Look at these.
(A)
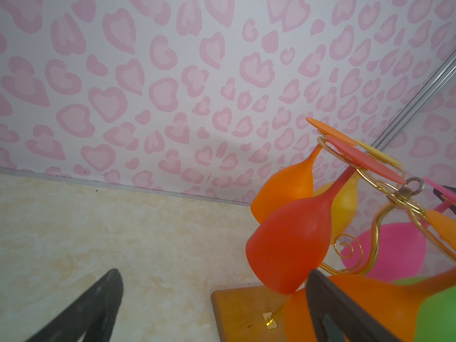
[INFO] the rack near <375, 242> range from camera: 26.1 cm
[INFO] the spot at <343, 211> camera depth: 34.8 cm
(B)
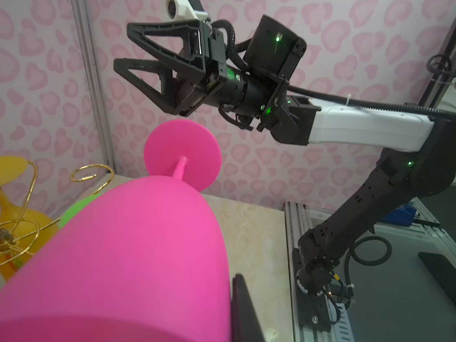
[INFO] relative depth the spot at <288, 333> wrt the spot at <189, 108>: 19.1 cm
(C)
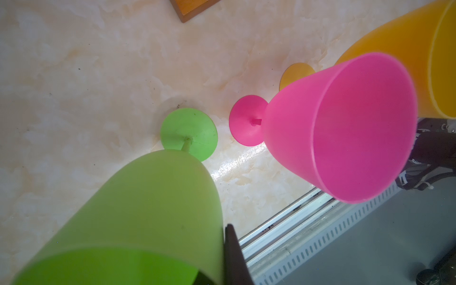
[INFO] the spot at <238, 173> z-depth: 26.2 cm
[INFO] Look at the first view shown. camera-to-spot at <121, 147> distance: 45.1 cm
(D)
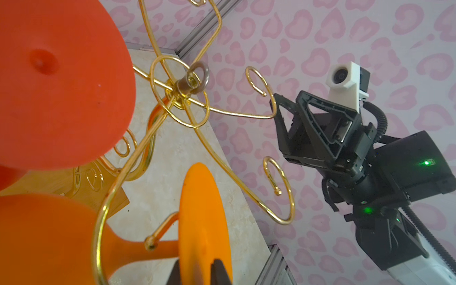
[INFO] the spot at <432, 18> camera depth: 56.2 cm
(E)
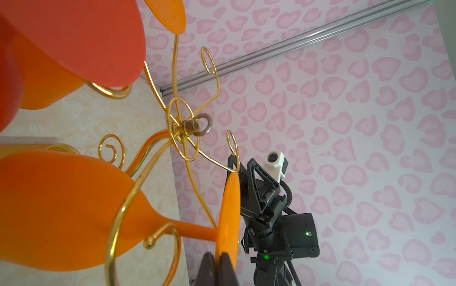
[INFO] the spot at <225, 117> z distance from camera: 80.1 cm
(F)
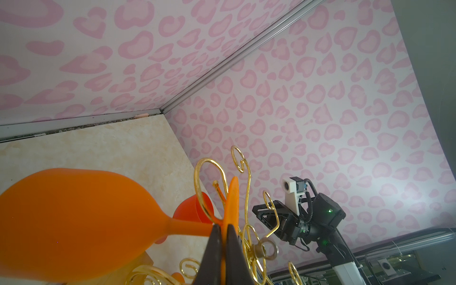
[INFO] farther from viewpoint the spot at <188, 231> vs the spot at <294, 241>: the spot at <294, 241>
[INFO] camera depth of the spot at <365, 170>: 69.3 cm
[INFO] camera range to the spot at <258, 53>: 65.6 cm
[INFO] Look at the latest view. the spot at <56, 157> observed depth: 32.3 cm
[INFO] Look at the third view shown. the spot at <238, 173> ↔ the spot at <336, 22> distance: 28.3 cm
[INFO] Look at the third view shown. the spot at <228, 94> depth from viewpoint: 23.7 cm
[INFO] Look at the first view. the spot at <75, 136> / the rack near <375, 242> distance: 56.8 cm
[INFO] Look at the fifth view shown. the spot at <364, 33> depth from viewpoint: 70.2 cm
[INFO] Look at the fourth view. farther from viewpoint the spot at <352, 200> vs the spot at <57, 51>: the spot at <352, 200>
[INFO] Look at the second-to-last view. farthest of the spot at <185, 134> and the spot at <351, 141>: the spot at <351, 141>
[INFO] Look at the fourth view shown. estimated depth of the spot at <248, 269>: 65.0 cm
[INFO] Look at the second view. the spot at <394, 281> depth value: 60.6 cm
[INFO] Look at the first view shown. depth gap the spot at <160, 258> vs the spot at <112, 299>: 30.1 cm
